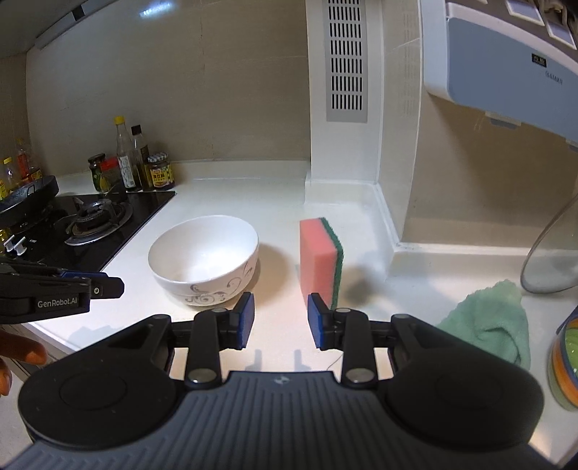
At what distance from the camera does the spot at pixel (474, 256) appear? around 32.7 centimetres
Next, the distance between the spot at pixel (160, 241) and the vented column at (344, 94). around 42.0 centimetres
Could you estimate how far the vented column at (344, 94) is from the camera? around 45.8 centimetres
How far from the camera would you say the green cloth at (495, 318) is? around 22.8 centimetres
From the camera, how far is the spot at pixel (240, 214)? around 56.1 centimetres
Is the spot at pixel (420, 226) at less than 20 centimetres from the camera? Return a boolean. false
Checking: how far is the green cloth at (495, 318) from the spot at pixel (474, 256)? around 12.5 centimetres
Figure out whether the spot at pixel (454, 38) or the spot at pixel (430, 306) is nearer the camera. the spot at pixel (454, 38)
